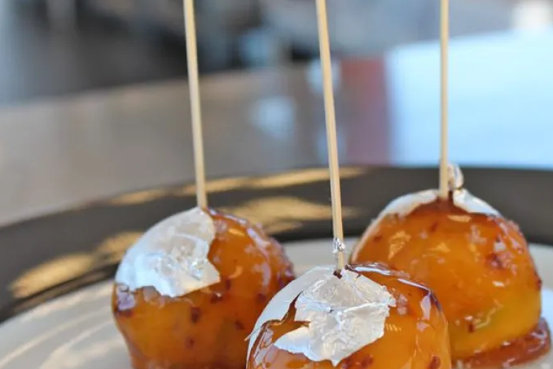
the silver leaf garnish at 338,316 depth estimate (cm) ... 34.3
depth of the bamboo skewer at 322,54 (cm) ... 34.9
